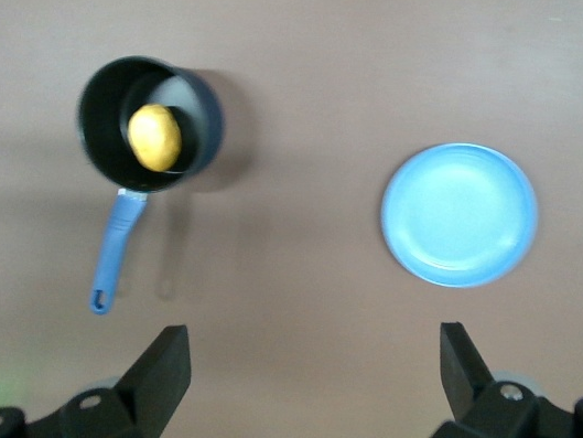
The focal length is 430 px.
the potato - width	6.9 cm.
3D dist the potato at [154, 138] to the plate at [459, 214]	42.1 cm.
